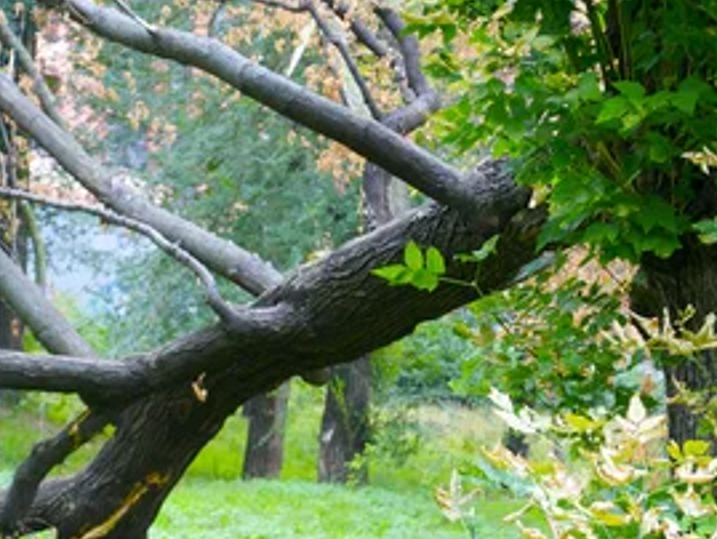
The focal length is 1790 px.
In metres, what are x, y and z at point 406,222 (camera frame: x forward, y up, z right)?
(7.73, 0.20, 0.20)

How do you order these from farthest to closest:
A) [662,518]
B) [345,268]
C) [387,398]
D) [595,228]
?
[387,398], [345,268], [595,228], [662,518]

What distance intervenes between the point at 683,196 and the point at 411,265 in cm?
61

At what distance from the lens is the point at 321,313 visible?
8169mm

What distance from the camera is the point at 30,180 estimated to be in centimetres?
1141

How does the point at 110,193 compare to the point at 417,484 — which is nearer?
the point at 110,193

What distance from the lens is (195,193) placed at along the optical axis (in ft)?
77.9

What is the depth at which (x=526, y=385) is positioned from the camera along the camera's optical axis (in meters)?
4.25

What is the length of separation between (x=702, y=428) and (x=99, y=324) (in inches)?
1218

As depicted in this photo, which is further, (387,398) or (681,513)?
(387,398)

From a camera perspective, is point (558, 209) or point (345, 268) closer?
point (558, 209)

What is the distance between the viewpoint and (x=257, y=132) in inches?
914

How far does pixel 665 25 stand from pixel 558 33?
0.27 meters

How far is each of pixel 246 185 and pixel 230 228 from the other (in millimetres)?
616

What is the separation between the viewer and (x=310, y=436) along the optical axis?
112ft

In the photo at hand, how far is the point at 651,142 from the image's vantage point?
3748mm

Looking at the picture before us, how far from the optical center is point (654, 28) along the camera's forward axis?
3.86m

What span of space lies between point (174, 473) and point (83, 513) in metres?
0.56

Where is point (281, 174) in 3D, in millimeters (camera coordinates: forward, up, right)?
(23050, 1216, -994)

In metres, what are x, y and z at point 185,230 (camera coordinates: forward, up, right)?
(9.39, 0.20, -0.91)

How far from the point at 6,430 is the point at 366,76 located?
1868 centimetres

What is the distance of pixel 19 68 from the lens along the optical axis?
481 inches

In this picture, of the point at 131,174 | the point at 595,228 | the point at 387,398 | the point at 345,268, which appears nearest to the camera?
the point at 595,228
